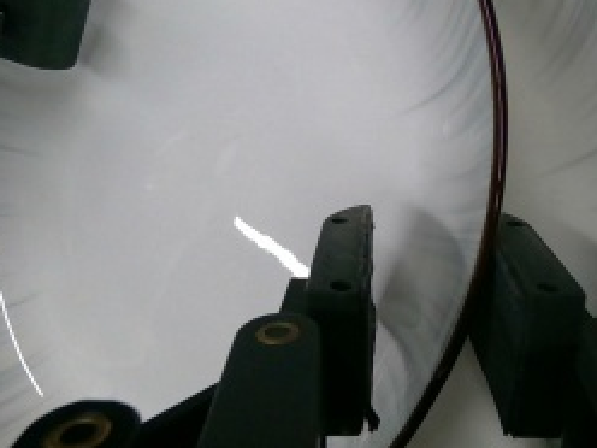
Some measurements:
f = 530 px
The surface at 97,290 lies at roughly 20 centimeters from the camera.
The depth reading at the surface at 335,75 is 16 centimeters.
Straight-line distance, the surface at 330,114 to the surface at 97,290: 11 centimeters.
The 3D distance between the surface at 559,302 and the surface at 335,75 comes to 11 centimeters.
